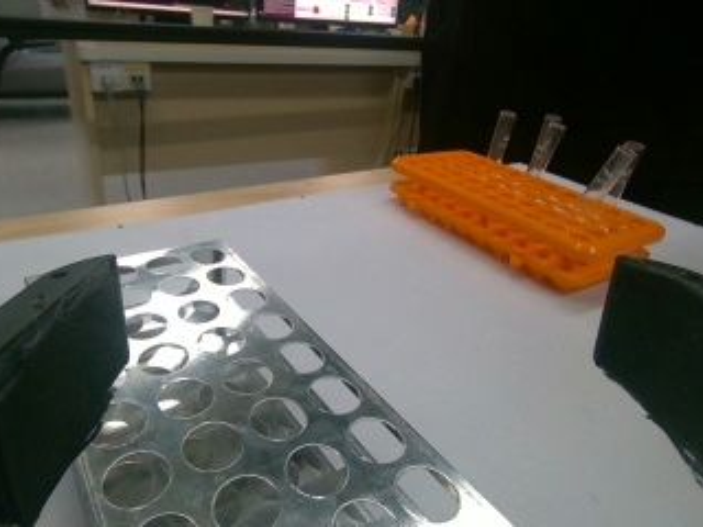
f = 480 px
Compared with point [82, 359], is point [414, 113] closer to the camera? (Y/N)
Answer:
N
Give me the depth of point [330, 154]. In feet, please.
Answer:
6.3 ft
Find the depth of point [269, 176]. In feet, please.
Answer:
7.6 ft
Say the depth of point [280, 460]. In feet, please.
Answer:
0.8 ft
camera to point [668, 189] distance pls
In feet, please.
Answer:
3.7 ft
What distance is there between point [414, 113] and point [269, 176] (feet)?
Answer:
2.5 ft
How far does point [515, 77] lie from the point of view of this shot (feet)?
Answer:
4.6 ft
